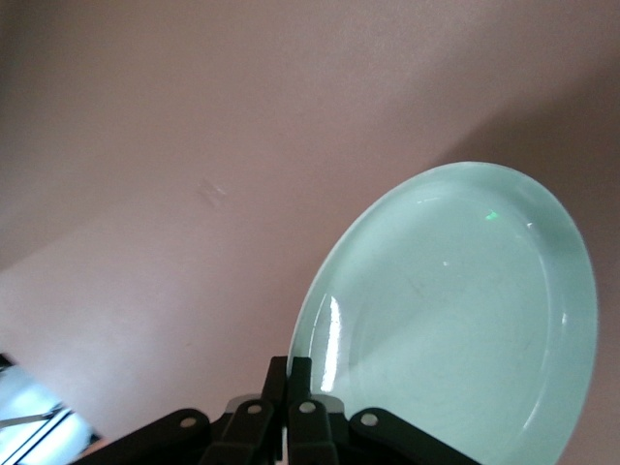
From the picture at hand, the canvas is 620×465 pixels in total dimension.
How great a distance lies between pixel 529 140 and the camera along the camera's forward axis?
27.0cm

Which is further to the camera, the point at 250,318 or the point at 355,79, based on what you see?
the point at 250,318

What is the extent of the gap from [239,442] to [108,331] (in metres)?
0.577

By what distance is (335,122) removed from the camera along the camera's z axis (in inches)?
12.14

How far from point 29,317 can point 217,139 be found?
1.784 feet

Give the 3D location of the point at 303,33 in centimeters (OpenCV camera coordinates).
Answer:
(-0.7, -15.5, 28.4)

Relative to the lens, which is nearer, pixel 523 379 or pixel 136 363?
pixel 523 379

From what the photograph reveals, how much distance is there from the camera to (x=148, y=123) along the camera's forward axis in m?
0.369

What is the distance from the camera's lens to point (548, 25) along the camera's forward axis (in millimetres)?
235

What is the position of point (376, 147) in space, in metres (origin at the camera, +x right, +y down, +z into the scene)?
(0.052, -0.073, 0.307)

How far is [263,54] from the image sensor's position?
0.987 feet

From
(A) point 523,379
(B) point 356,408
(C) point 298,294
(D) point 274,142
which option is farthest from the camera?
(C) point 298,294

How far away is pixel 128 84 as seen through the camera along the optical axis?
35.5 centimetres

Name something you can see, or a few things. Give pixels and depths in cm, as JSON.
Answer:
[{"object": "pale green plate", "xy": [455, 319], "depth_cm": 18.3}]

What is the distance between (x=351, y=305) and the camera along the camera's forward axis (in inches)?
6.52

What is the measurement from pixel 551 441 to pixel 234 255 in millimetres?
317

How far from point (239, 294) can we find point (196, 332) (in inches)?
4.54

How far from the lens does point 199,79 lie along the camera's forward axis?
32.9 cm
